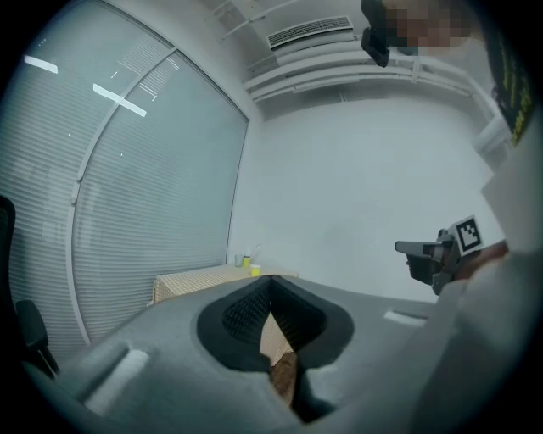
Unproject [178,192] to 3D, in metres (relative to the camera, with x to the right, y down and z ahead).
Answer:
(-0.605, -0.144, 0.720)

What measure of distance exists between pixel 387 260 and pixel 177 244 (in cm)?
153.2

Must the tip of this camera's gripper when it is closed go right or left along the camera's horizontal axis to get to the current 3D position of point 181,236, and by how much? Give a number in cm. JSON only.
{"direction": "left", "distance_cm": 61.2}

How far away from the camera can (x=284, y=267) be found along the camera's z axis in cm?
113.9

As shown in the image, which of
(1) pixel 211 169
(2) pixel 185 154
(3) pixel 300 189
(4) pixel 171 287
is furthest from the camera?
(3) pixel 300 189

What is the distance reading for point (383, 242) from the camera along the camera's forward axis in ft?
2.64

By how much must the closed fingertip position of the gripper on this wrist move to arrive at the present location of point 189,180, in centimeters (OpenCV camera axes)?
(-57.6, -28.9, 67.4)

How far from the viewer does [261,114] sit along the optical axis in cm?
148.6

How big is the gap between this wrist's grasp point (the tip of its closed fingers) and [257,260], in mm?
1251

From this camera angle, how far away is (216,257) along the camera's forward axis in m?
1.02

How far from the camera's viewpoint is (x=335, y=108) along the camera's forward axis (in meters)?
1.13

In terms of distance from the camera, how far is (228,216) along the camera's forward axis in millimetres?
1142

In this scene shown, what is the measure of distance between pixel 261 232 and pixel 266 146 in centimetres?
104.8

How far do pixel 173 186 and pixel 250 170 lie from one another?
840mm

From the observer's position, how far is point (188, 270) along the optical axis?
73.5 cm

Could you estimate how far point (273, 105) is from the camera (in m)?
1.56

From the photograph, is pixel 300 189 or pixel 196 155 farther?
pixel 300 189

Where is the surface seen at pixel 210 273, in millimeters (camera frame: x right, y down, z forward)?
(-411, 397, 774)

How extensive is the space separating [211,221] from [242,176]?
55.0 centimetres

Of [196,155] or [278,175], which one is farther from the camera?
[278,175]

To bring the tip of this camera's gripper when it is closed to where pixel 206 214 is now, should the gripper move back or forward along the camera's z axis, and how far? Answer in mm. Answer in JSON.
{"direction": "forward", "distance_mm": 821}

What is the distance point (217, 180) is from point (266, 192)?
53.2 cm

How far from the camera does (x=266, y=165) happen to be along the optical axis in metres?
1.41

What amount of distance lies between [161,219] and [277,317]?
852 millimetres

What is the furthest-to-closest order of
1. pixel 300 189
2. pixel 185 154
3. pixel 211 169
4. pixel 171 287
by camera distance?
pixel 300 189
pixel 211 169
pixel 185 154
pixel 171 287

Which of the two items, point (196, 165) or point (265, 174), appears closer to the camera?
point (196, 165)

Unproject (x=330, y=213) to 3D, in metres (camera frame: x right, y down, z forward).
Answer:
(0.503, -0.014, 1.034)
